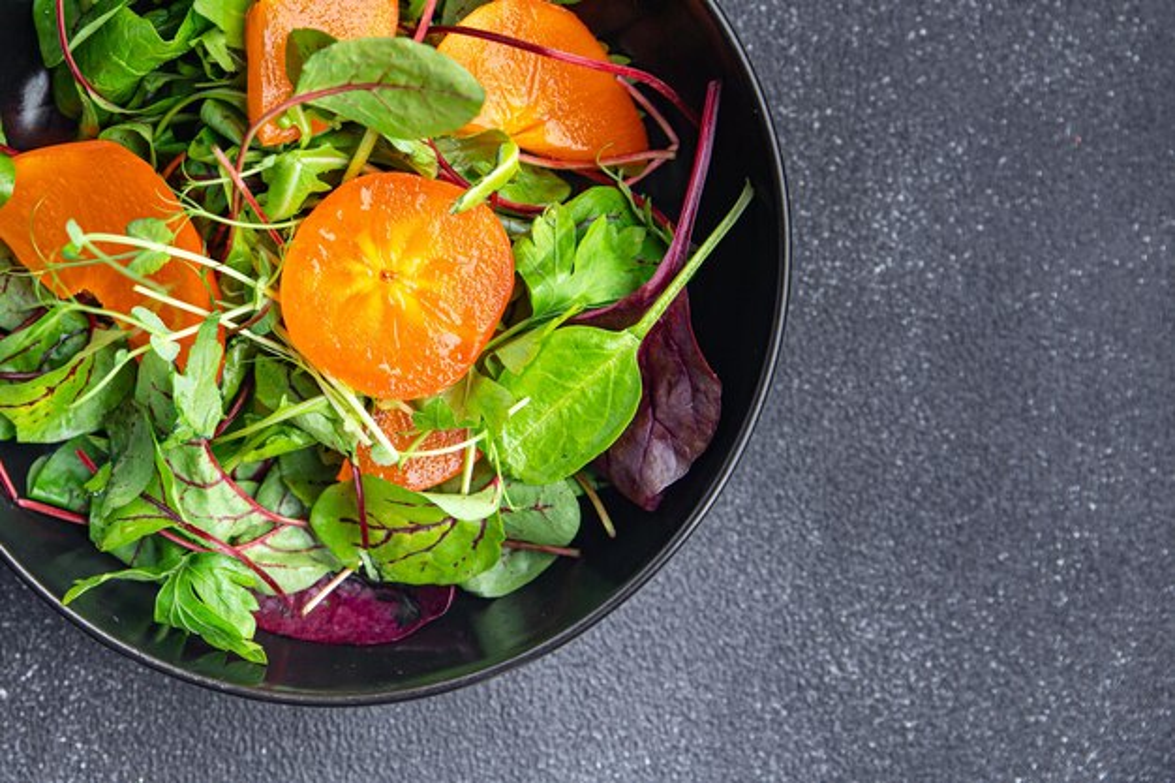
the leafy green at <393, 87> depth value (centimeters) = 50.4
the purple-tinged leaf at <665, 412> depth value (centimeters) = 56.6
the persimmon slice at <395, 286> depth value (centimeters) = 52.8
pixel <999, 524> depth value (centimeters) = 65.0
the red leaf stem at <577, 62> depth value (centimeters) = 54.1
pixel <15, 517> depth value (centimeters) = 55.8
